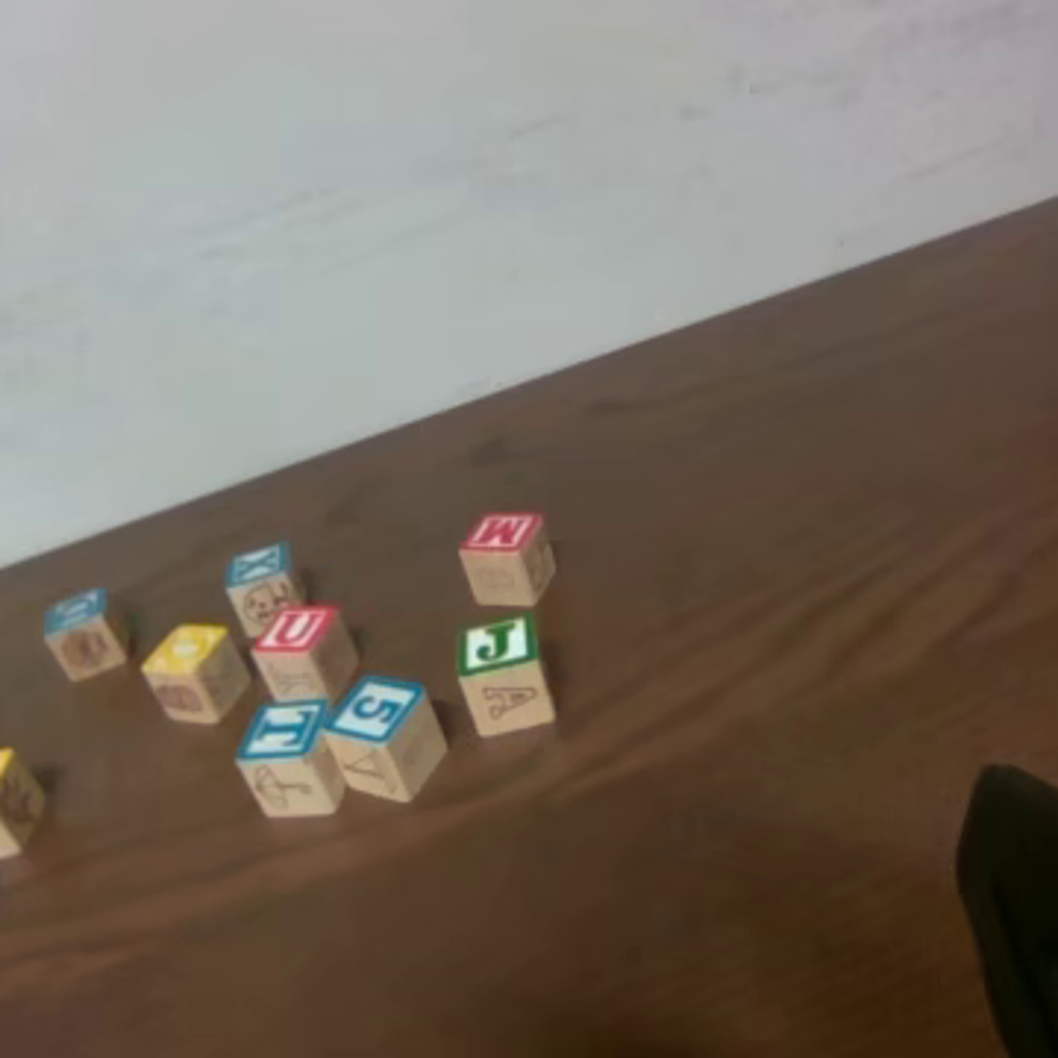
Hey, can you tell me if the block at pixel x=386, y=736 is narrower than 0.7 inches? Reply YES or NO.
=> NO
Is the cube at pixel x=504, y=671 too big across to fit between gripper fingers set to 0.5 inches? Reply YES or NO.
=> YES
